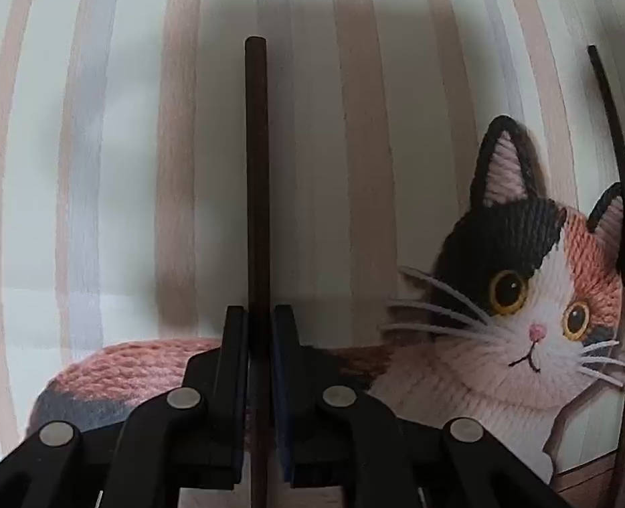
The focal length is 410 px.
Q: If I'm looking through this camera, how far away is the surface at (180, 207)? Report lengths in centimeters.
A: 13.3 cm.
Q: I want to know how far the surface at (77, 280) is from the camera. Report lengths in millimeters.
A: 130 mm.
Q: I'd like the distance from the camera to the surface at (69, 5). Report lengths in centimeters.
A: 12.7 cm.
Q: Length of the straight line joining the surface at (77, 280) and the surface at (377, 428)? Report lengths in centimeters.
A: 11.3 cm.
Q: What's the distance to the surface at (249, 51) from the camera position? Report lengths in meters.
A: 0.131 m.
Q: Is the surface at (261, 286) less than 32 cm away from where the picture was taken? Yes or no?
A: Yes.
